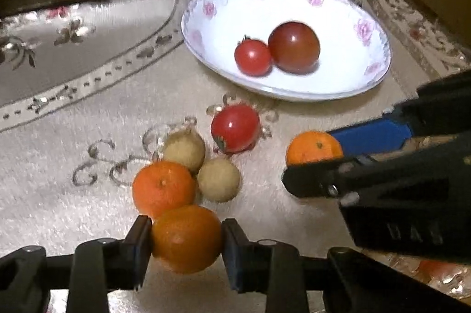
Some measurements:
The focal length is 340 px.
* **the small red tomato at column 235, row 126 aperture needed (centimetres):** 3.2
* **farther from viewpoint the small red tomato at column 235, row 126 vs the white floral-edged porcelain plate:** white floral-edged porcelain plate
